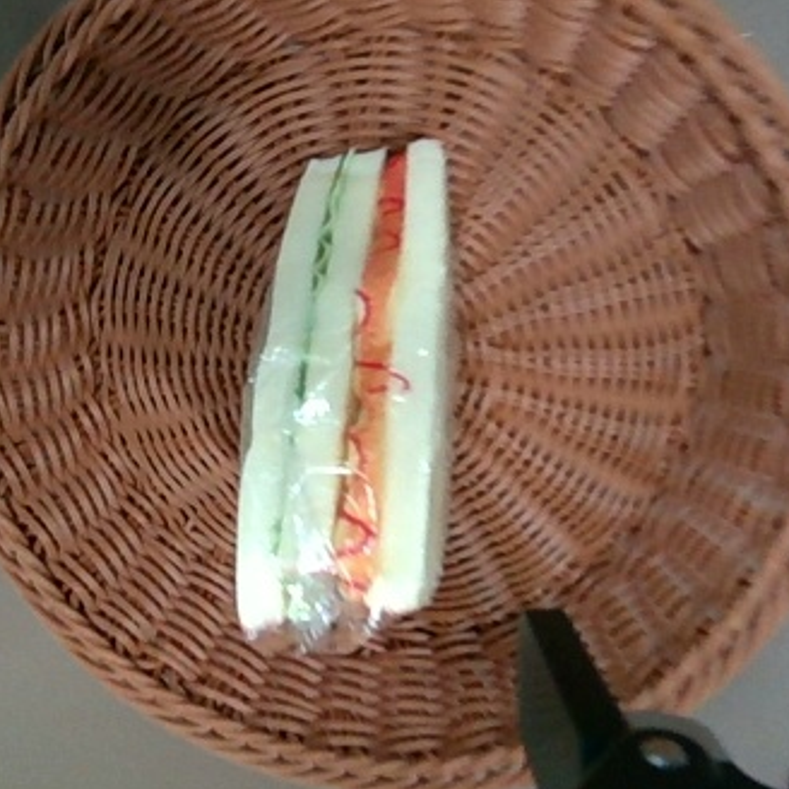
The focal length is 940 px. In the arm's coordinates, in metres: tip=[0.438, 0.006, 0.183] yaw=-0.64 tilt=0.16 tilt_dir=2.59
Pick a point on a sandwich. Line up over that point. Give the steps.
Sandwich: pixel (354, 388)
Spot straight below the gripper: (362, 469)
Gap right in the picture: about -0.005 m
Gap up in the picture: about 0.016 m
Picture right, in the arm's axes = (cos(yaw), sin(yaw)) = (cos(-0.64), sin(-0.64)) = (0.802, -0.597)
Picture up, in the arm's axes = (-sin(yaw), cos(yaw)) = (0.597, 0.802)
Move = gap right * picture right + gap up * picture up = -0.005 * (0.802, -0.597) + 0.016 * (0.597, 0.802) = (0.006, 0.016) m
Goal = tip + move = (0.438, 0.006) + (0.006, 0.016) = (0.444, 0.022) m
Length of the move = sqrt(0.006^2 + 0.016^2) = 0.017 m
Already lined up (within 0.02 m)? 0.017 < 0.02, so yes
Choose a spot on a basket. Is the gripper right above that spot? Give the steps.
Basket: pixel (672, 330)
Spot straight below the gripper: (362, 469)
Gap right in the picture: about 0.090 m
Gap up in the picture: about 0.018 m
Picture right, in the arm's axes = (cos(yaw), sin(yaw)) = (cos(-0.64), sin(-0.64)) = (0.802, -0.597)
Picture up, in the arm's axes = (-sin(yaw), cos(yaw)) = (0.597, 0.802)
Move = gap right * picture right + gap up * picture up = 0.090 * (0.802, -0.597) + 0.018 * (0.597, 0.802) = (0.083, -0.039) m
Goal = tip + move = (0.438, 0.006) + (0.083, -0.039) = (0.521, -0.033) m
Length of the move = sqrt(0.083^2 + (-0.039)^2) = 0.092 m
Lined up (within 0.02 m)? 0.092 >= 0.02, so no
